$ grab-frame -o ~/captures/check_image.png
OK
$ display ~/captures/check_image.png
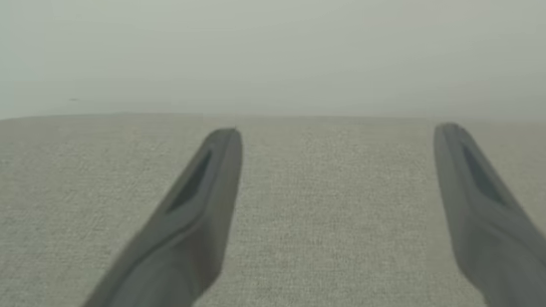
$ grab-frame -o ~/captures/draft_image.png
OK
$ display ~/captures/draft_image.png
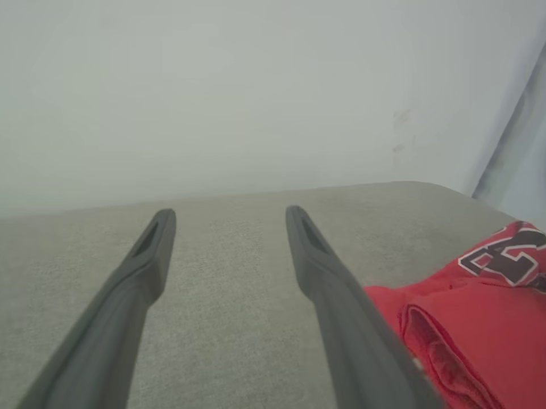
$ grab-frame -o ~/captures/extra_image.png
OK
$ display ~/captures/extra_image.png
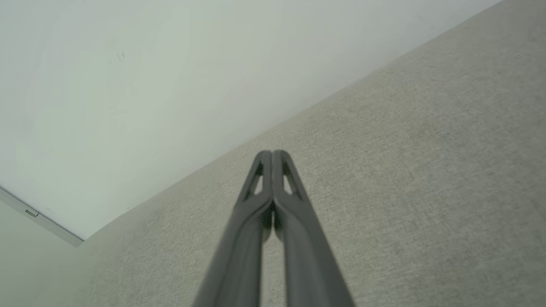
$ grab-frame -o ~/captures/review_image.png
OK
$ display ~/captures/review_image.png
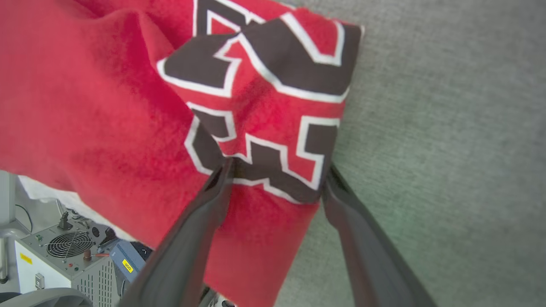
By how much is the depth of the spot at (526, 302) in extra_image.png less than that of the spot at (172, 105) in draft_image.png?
0.379m.

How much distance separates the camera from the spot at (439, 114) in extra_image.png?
Roughly 0.256m.

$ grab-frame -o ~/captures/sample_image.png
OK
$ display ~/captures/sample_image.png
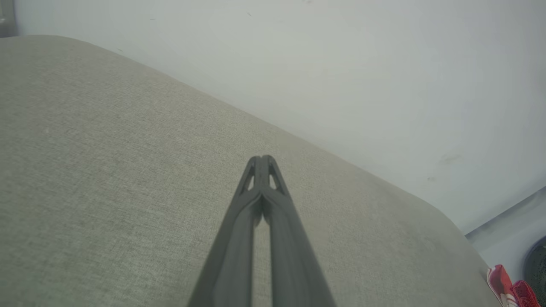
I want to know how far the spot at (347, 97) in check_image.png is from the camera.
Roughly 0.657m.

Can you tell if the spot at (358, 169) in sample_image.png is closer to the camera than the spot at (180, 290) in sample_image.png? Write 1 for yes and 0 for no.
0

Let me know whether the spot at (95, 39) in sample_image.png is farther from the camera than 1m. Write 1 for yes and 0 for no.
0

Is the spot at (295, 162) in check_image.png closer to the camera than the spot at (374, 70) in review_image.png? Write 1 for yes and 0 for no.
0

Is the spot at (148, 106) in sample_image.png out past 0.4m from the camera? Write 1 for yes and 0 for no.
0

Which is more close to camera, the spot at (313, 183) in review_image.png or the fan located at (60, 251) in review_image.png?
The spot at (313, 183) in review_image.png.

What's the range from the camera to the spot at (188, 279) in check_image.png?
Roughly 0.085m.

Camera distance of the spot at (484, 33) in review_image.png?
Roughly 0.072m.

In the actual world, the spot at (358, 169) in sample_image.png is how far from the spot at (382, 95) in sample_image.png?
Roughly 0.272m.

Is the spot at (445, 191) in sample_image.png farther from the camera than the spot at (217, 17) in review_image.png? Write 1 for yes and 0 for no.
1

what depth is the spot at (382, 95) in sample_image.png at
Roughly 0.620m.

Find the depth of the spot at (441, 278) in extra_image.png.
Roughly 0.164m.

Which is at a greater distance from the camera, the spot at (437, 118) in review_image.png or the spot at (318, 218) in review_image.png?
The spot at (318, 218) in review_image.png.

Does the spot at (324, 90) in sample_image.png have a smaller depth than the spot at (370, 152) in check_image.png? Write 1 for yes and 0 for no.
0

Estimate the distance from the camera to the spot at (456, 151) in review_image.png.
Roughly 0.083m.

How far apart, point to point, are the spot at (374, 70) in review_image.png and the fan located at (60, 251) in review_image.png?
Roughly 0.779m.

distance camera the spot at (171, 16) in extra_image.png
Roughly 0.537m.

